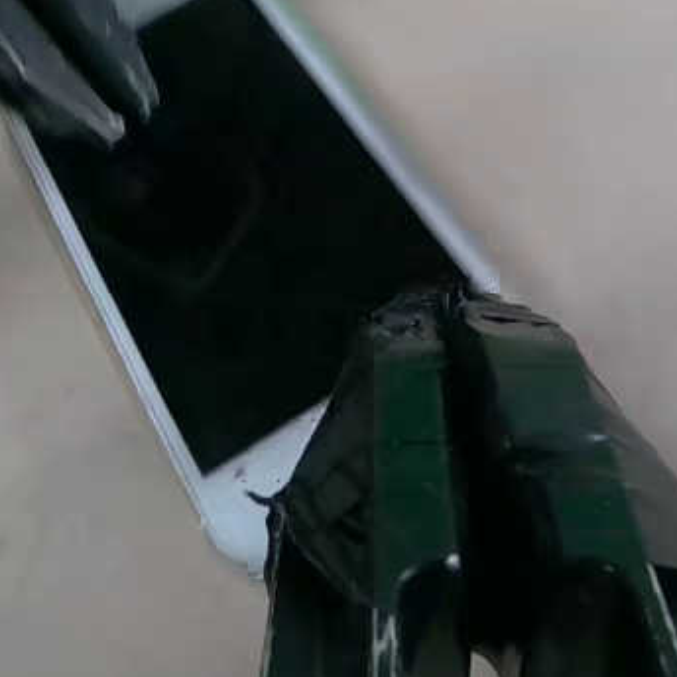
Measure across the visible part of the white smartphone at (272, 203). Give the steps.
Actual size ≈ 6.1 cm
Opposite edges: (105, 334), (378, 121)
Apparent size = √((378 - 105)² + (334 - 121)²) = 346 px
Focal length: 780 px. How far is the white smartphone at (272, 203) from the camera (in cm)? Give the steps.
Depth = focal length · actual size / apparent size = 780 · 6.1 / 346 = 13.8 cm
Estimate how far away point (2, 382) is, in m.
0.129
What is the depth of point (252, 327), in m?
0.127
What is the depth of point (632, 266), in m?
0.123
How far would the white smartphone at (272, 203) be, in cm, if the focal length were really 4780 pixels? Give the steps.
Depth = focal length · actual size / apparent size = 4780 · 6.1 / 346 = 84.3 cm
